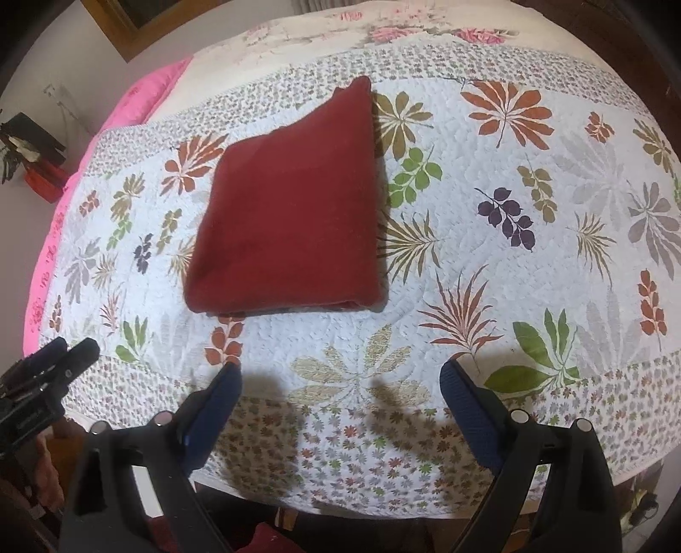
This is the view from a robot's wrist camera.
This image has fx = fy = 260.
[request] What's the distance from my viewpoint to pixel column 395, row 260?
[reply] 28.1 cm
[request] From pixel column 553, row 212, how far is pixel column 395, row 260?
[reply] 22.8 cm
[request] Can you tell me which is farther away, pixel column 354, row 174 or pixel column 416, row 171?
[reply] pixel column 416, row 171
[request] Determine whether pixel column 398, row 270 or pixel column 147, row 198 is closer to the camera.
[reply] pixel column 398, row 270
